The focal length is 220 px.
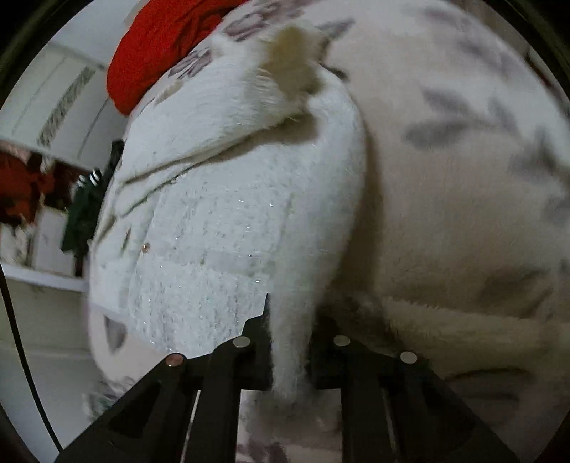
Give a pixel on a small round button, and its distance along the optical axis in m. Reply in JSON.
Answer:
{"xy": [145, 246], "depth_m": 0.224}

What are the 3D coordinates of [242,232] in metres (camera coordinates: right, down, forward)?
(-0.033, -0.007, 0.160)

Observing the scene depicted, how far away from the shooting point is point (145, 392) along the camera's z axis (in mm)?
48

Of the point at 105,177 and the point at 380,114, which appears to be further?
the point at 105,177

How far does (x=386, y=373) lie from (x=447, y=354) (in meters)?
0.060

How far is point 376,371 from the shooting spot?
0.211 feet

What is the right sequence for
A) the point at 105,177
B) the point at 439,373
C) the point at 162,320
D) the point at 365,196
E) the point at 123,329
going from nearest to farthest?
the point at 439,373, the point at 365,196, the point at 162,320, the point at 123,329, the point at 105,177

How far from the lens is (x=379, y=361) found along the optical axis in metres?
0.069

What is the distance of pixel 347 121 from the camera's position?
0.435ft

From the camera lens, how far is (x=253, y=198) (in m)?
0.162

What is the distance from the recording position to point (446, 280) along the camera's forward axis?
97 millimetres

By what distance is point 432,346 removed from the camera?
0.300 feet

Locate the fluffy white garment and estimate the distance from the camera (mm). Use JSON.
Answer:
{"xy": [228, 221], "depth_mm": 169}

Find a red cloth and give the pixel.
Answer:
[160,46]

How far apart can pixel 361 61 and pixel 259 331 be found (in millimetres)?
248

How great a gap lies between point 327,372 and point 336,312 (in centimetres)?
5.5

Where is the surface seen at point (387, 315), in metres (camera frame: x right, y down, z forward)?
(0.056, 0.042, 0.109)

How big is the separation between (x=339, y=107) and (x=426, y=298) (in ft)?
0.473

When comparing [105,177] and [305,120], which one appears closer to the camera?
[305,120]

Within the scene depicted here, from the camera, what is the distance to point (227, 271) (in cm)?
15.6
